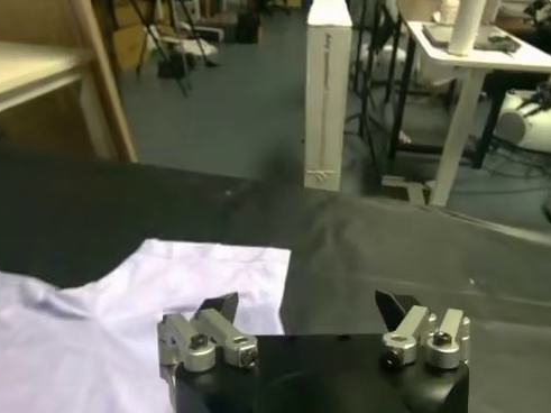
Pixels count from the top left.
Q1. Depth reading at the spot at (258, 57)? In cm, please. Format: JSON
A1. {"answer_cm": 410.1}

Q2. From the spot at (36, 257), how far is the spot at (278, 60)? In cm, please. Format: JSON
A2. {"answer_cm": 404.6}

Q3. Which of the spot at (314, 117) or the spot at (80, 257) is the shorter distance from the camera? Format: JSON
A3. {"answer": "spot at (80, 257)"}

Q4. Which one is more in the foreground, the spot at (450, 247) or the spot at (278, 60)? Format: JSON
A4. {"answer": "spot at (450, 247)"}

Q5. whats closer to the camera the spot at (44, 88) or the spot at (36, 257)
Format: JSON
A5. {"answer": "spot at (36, 257)"}

